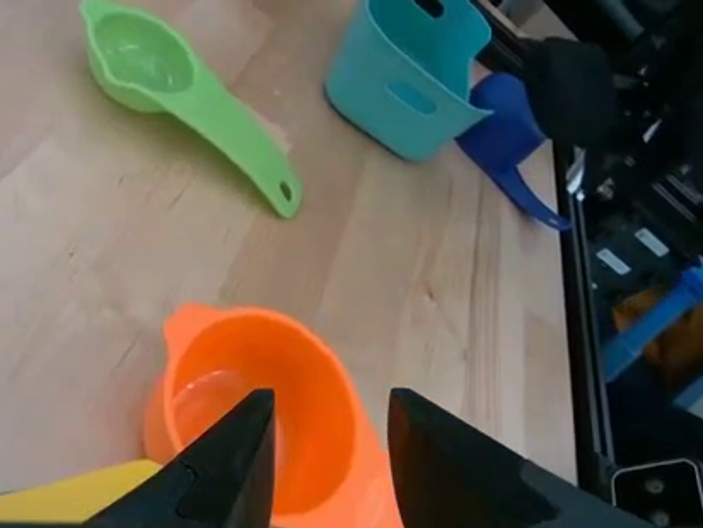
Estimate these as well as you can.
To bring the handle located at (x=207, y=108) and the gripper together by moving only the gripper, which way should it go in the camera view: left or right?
left
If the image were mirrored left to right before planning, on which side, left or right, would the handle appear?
right
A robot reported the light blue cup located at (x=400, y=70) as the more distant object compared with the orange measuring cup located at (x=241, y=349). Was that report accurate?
yes
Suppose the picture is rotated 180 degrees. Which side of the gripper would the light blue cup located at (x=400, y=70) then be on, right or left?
left
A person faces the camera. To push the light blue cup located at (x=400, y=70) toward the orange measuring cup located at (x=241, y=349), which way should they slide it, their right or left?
right
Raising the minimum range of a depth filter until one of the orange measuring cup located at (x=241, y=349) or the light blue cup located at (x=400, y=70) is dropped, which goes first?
the orange measuring cup
